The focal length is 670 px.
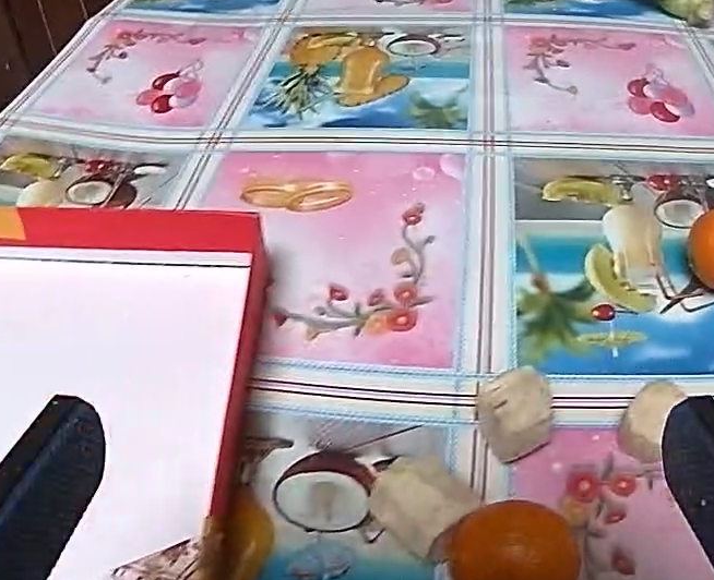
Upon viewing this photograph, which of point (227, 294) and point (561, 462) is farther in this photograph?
point (227, 294)

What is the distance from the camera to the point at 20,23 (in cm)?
129.4

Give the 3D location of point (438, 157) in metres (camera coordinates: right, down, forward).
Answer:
(0.039, -0.064, 0.320)

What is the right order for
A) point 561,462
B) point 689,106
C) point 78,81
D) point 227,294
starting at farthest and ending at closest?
point 78,81 > point 689,106 > point 227,294 > point 561,462

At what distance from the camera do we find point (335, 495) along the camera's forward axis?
209 millimetres

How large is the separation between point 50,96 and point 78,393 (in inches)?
9.43

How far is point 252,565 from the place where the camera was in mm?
194

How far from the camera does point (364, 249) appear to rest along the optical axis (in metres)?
0.284

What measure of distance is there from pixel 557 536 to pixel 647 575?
44 mm

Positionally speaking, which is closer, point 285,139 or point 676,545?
point 676,545

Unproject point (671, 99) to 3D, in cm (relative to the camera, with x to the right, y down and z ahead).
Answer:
(17.8, -10.4, 34.0)

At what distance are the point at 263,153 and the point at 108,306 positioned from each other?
0.121 metres

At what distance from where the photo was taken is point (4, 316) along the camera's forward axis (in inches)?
10.20

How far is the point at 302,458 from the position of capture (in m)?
0.220

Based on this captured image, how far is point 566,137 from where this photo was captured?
1.064ft

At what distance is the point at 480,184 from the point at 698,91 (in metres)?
0.161

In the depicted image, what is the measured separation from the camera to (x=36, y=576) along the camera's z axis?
8.5cm

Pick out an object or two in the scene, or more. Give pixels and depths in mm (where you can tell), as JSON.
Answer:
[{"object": "tablecloth", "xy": [610, 91], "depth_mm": 352}, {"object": "red tray", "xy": [217, 456]}]
